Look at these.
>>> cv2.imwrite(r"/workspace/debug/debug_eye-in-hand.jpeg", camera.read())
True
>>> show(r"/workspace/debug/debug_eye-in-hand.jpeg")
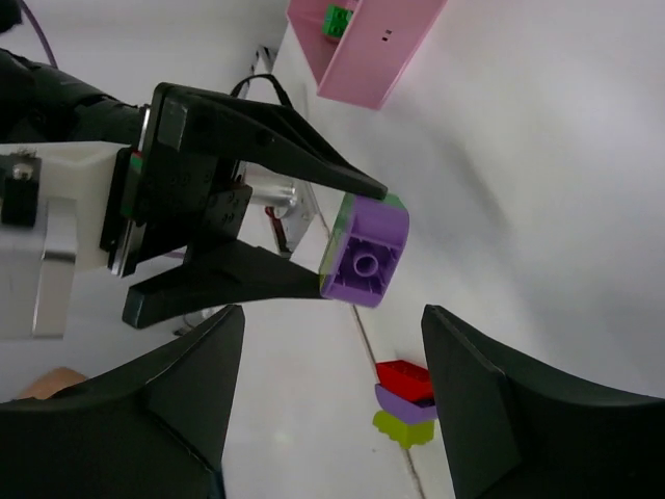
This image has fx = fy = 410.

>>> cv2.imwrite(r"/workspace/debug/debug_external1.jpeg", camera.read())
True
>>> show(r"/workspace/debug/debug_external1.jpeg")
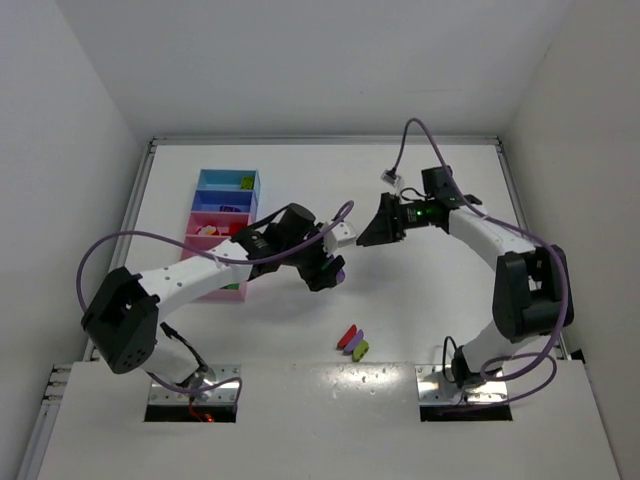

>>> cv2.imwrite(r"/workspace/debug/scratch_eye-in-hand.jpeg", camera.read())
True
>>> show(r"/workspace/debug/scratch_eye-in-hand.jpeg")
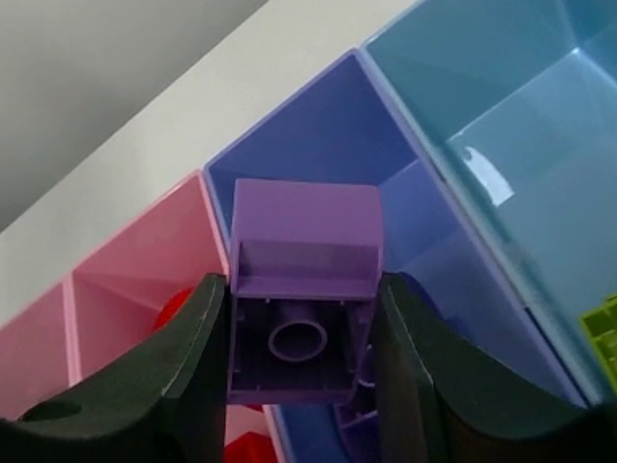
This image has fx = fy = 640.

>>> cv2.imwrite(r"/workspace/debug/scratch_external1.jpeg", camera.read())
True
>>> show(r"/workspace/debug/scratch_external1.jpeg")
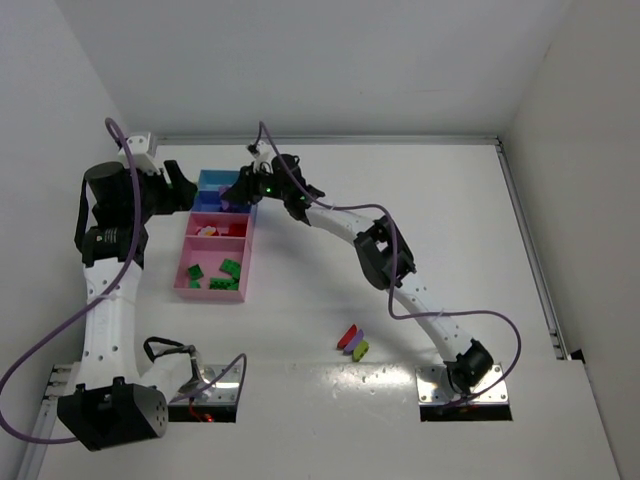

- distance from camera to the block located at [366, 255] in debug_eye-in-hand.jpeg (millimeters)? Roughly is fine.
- 213 millimetres
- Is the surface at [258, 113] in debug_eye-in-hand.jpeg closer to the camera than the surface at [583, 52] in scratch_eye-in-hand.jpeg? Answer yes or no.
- yes
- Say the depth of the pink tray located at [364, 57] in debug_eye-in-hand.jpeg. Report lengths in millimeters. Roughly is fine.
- 381 millimetres
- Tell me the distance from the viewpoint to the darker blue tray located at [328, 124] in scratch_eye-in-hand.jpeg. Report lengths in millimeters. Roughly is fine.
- 243 millimetres
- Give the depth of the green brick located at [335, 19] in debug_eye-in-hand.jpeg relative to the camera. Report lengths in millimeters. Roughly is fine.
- 463 millimetres
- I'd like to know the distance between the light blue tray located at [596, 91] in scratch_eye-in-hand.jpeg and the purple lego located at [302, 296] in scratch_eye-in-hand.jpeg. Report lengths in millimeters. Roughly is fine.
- 169 millimetres
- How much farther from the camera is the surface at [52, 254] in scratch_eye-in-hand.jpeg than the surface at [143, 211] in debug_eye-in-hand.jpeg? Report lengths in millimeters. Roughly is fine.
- 235 millimetres
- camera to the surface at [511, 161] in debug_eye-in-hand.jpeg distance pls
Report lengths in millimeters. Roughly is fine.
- 295 millimetres
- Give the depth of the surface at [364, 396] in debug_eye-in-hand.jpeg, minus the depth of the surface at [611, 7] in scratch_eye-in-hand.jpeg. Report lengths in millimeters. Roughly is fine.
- 236 millimetres
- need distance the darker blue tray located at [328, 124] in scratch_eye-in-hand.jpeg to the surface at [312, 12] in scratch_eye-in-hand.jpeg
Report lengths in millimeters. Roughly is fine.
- 156 millimetres
